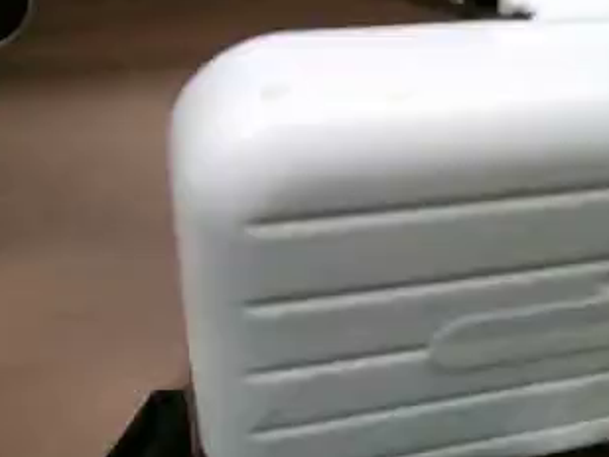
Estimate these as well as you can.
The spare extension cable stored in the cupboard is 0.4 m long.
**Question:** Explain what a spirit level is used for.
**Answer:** A spirit level is used to check whether a surface is perfectly horizontal or vertical.

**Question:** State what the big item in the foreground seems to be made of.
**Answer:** It seems to be made of smooth, hard plastic.

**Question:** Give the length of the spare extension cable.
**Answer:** The spare extension cable is 0.4 m long.

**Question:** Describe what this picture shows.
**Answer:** A white object with a rounded corner and horizontal grooves is seen close up and slightly blurred, in front of a brown surface.

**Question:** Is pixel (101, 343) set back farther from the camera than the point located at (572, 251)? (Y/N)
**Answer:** Y

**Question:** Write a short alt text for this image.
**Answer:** Close-up of a grooved white casing

